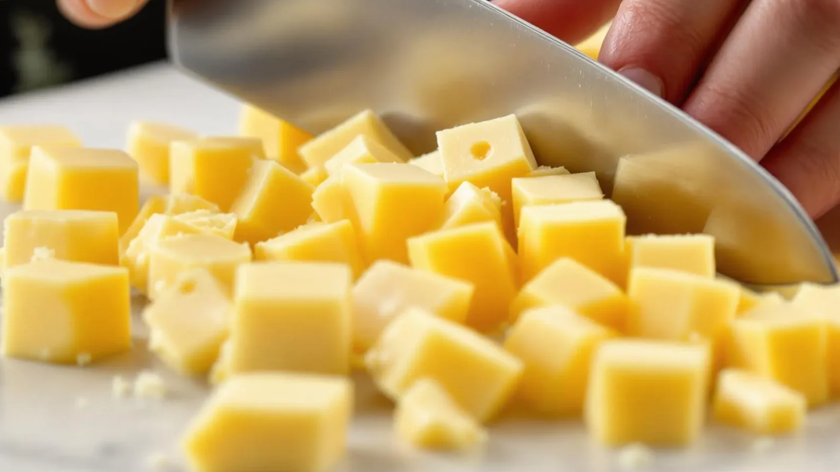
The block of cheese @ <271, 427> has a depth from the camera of 12.6 inches.
